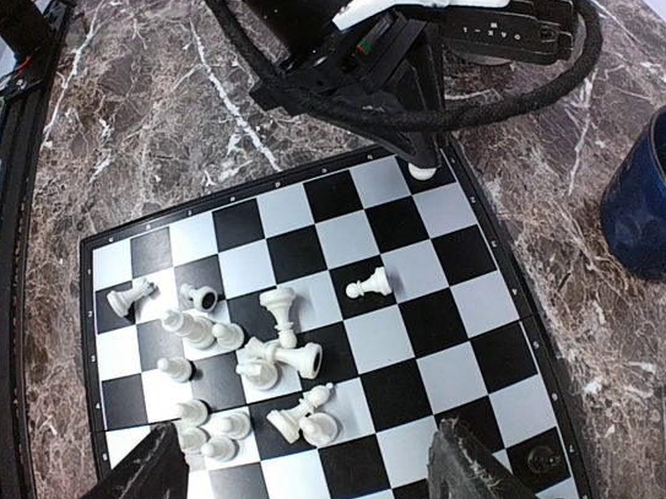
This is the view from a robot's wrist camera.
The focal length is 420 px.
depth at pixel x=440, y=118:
13.5 cm
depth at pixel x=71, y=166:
32.6 cm
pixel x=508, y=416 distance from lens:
20.1 cm
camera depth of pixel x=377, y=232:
25.1 cm
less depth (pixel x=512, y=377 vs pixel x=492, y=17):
pixel x=492, y=17
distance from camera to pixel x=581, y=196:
26.3 cm
